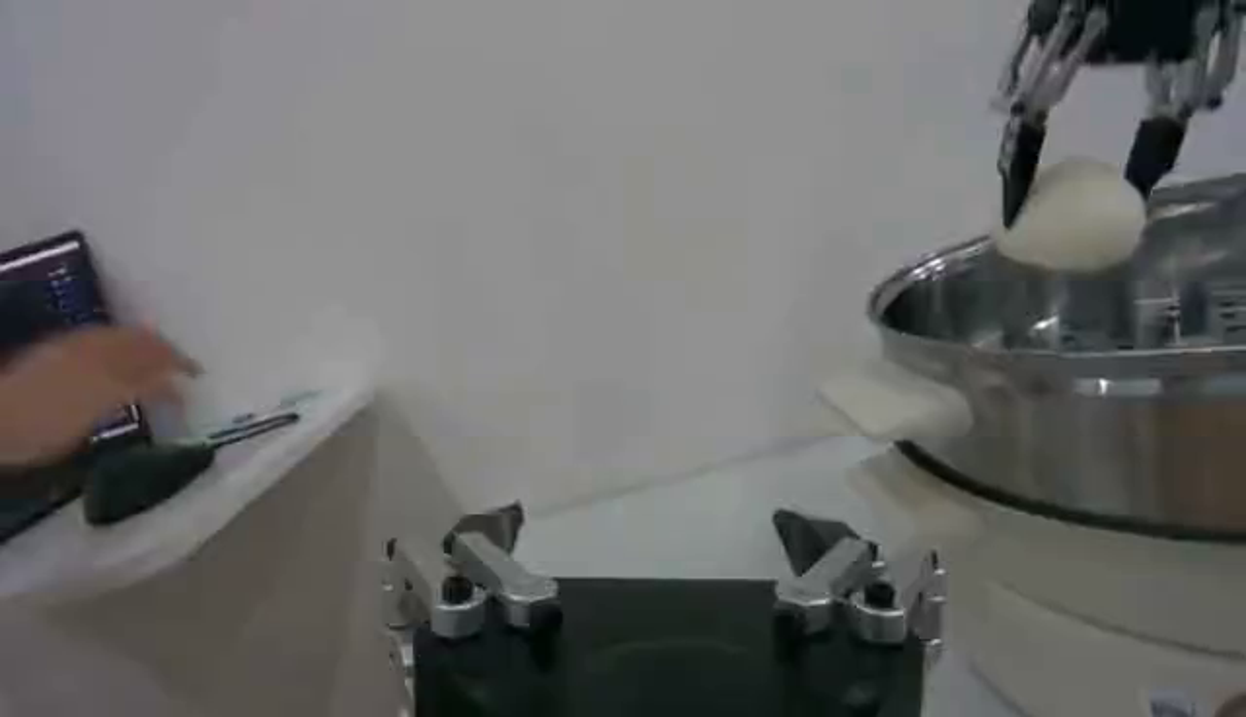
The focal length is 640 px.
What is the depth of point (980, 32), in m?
0.610
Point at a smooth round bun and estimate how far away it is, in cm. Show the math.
Location: (1079, 225)
Endpoints: (1045, 268), (1118, 169)
Size in pixels = √((1118 − 1045)² + (268 − 169)²) = 123 px
Physical size ≈ 6.4 cm
Depth = focal length × physical size ÷ size in pixels = 640 × 6.4 ÷ 123 = 33.3 cm
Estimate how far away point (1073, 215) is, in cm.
34.4
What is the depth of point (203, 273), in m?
0.736
